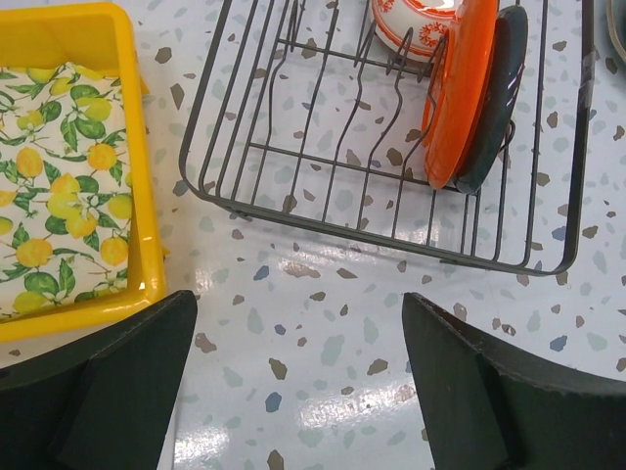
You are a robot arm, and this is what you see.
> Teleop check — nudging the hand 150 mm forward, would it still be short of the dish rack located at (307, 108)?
Yes
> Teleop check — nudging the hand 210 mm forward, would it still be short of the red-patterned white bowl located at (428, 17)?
Yes
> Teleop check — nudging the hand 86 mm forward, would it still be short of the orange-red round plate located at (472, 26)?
Yes
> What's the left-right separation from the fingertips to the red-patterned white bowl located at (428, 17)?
Right: 10.5 cm
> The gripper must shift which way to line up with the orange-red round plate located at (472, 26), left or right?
Right
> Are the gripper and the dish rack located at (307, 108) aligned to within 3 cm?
No
